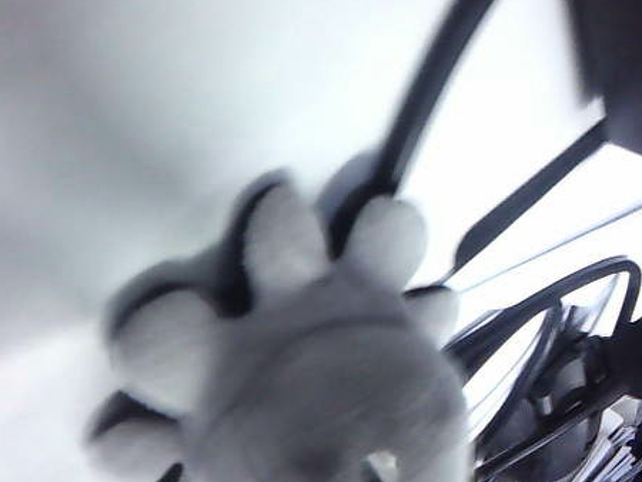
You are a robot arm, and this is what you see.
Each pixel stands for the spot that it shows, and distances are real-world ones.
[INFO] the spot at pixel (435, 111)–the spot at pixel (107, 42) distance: 8cm
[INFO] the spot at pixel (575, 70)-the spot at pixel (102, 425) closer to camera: the spot at pixel (102, 425)
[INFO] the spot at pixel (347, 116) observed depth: 13cm
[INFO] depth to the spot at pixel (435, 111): 14cm
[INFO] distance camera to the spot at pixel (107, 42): 9cm
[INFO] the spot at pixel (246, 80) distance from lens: 11cm
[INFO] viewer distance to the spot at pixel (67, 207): 10cm
